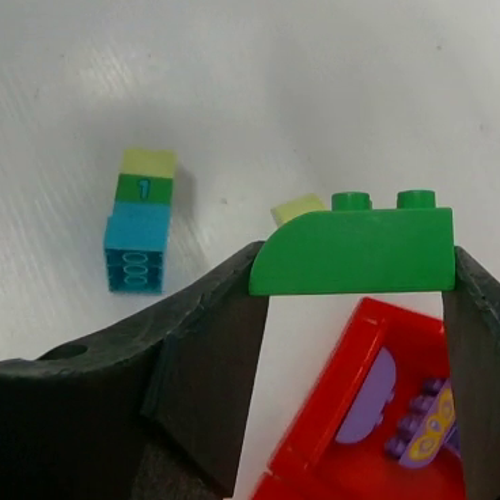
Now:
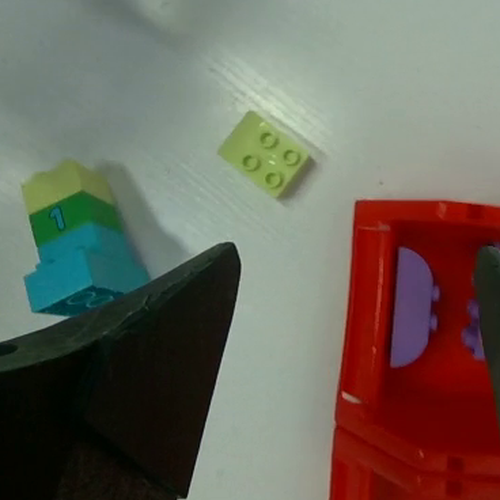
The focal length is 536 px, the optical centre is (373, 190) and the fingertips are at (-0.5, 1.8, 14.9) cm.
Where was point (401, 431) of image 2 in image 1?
[334, 493]
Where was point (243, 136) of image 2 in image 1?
[297, 207]
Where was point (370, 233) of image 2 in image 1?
[369, 324]
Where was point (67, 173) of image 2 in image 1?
[165, 160]
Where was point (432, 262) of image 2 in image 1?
[399, 371]
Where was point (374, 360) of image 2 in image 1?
[330, 427]
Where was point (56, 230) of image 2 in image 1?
[138, 196]
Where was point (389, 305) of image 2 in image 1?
[358, 386]
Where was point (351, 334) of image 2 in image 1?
[316, 398]
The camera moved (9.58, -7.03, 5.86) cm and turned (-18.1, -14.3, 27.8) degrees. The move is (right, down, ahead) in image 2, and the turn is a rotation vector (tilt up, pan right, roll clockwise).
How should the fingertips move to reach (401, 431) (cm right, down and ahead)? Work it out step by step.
In image 1: (334, 493)
Lens distortion: small
Corrected for the turn = (334, 493) rotated by (18.1, 14.3, -27.8) degrees = (559, 265)
Parallax in y = 265 - 431 = -166 px
Pixels from centre = 265 - 190 = 75 px
Depth = (focal length × move down - pixels from centre × move ahead) / parallax = (536 × (-7.03) - 75 × 5.86) / (-166) = (-3768.08 - 439.5) / (-166) = -4207.58 / (-166) = 25.3 cm
Right of the camera = (x - centre x) × depth / focal length = (401 - 373) × 25.3 / 536 = 1.3 cm
Down from the camera = (y - centre y) × depth / focal length = (431 - 190) × 25.3 / 536 = 11.4 cm
Offset = (right, down, depth) - fingertips = (1.3, 11.4, 25.3) - (-0.5, 1.8, 14.9) = (1.8, 9.6, 10.4) cm
Would closing now pinch that exact spot? no
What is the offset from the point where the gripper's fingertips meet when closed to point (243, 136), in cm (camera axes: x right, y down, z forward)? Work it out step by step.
In image 1: (297, 207)
Lens distortion: small
Corrected for the turn = (297, 207) rotated by (18.1, 14.3, -27.8) degrees = (402, 42)
Parallax in x = 402 - 243 = 159 px
Pixels from centre = 402 - 373 = 29 px
Depth = (focal length × move right - pixels from centre × move ahead) / parallax = (536 × 9.58 - 29 × 5.86) / 159 = (5134.88 - 169.94) / 159 = 4964.94 / 159 = 31.2 cm
Right of the camera = (x - centre x) × depth / focal length = (243 - 373) × 31.2 / 536 = -7.6 cm
Down from the camera = (y - centre y) × depth / focal length = (136 - 190) × 31.2 / 536 = -3.1 cm
Offset = (right, down, depth) - fingertips = (-7.6, -3.1, 31.2) - (-0.5, 1.8, 14.9) = (-7.1, -4.9, 16.3) cm
Would closing now pinch that exact spot? no
